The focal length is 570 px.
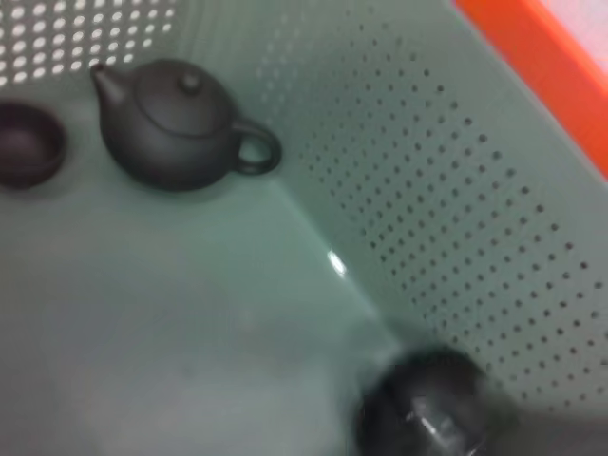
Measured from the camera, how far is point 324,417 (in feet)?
1.035

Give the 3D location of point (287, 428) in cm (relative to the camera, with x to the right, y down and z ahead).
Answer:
(-1.2, 10.4, 30.5)

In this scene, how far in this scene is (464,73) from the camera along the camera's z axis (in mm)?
262

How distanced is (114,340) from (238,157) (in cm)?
13.6

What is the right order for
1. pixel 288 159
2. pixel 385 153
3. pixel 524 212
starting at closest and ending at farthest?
pixel 524 212 < pixel 385 153 < pixel 288 159

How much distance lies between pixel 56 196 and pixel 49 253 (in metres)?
0.035

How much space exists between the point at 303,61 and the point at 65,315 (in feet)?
0.612

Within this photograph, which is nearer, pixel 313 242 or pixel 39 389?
pixel 39 389

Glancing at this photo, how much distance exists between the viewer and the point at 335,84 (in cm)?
31.8

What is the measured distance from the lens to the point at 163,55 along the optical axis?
1.170 feet

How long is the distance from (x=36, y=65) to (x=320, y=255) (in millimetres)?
194

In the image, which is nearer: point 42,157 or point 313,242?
point 42,157

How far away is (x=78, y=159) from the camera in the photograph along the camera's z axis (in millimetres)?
334

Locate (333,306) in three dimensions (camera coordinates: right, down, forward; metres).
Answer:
(0.015, 0.046, 0.355)

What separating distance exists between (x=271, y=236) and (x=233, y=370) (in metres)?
0.093

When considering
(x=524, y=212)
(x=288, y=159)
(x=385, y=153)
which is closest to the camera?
(x=524, y=212)

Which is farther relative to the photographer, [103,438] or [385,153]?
[385,153]

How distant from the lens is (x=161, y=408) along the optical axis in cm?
28.5

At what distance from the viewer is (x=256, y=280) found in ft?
1.128

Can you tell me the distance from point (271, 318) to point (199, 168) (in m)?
0.096

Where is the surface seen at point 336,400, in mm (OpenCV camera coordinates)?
(15, 95, 323)

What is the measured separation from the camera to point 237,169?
369 millimetres

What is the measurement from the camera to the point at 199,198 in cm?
35.7
